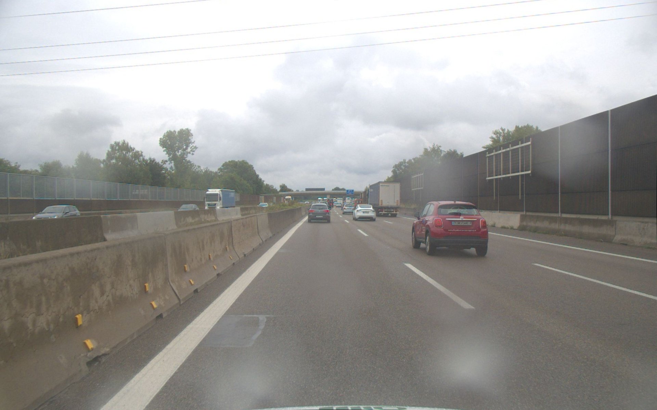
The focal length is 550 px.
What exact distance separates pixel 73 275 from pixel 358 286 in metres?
5.70

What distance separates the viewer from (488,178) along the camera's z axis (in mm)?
48894

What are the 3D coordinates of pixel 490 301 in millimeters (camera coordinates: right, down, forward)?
(2403, 1466, 8492)

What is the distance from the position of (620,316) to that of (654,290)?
2.72 m

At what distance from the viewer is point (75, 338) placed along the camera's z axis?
189 inches

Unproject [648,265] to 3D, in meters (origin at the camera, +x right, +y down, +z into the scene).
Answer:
(8.03, 1.55, 14.07)

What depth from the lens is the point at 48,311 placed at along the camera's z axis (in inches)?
173

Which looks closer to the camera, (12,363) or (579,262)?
(12,363)

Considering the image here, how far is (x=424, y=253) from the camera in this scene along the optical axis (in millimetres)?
16715

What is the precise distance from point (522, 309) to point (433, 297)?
54.3 inches

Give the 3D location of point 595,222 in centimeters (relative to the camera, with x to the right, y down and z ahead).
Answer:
(1267, 97, 2679)

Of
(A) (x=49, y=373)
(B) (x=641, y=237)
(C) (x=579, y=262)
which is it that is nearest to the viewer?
(A) (x=49, y=373)

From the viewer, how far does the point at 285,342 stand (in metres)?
5.95

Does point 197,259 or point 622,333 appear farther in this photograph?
point 197,259

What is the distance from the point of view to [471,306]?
318 inches

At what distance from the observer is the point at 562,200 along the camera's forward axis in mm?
34161

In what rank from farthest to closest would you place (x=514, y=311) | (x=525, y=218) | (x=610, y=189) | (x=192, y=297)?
(x=525, y=218) → (x=610, y=189) → (x=192, y=297) → (x=514, y=311)

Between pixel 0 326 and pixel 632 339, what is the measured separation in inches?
246

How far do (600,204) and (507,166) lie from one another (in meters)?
14.8

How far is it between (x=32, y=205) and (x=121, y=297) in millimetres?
48354

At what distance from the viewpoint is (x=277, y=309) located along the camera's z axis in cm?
775

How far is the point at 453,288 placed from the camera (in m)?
9.76

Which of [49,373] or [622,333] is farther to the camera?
[622,333]
